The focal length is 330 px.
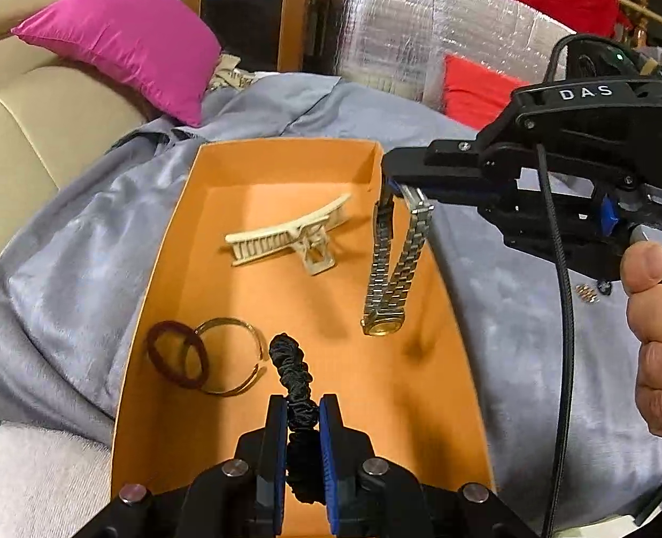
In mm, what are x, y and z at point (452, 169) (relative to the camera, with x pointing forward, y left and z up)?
(128, -51, 43)

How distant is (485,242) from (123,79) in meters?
0.57

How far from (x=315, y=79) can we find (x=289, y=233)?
1.888 ft

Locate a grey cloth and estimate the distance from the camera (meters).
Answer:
(53,274), 0.242 meters

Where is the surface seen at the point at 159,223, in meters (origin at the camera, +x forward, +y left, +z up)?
(0.313, 0.180, 0.054)

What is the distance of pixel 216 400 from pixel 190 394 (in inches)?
0.77

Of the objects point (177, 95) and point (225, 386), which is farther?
point (177, 95)

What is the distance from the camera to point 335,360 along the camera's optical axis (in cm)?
22.5

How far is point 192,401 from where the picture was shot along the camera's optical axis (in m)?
0.19

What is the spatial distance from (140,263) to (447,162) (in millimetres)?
267

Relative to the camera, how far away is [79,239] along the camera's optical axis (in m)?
0.28

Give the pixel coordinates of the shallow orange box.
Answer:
(170, 296)

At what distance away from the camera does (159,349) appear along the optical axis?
192mm

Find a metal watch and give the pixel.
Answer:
(392, 269)

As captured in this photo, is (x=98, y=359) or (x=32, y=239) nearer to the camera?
(x=98, y=359)

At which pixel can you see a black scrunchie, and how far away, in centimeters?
(293, 376), 11.4 centimeters

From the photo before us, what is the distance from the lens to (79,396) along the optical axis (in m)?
0.18

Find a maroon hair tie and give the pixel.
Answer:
[177, 354]

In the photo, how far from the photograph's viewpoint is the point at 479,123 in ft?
2.80

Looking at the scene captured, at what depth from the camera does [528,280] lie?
1.083ft

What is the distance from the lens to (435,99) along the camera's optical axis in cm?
100.3

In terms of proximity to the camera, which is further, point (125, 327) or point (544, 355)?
point (544, 355)

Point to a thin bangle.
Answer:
(229, 354)
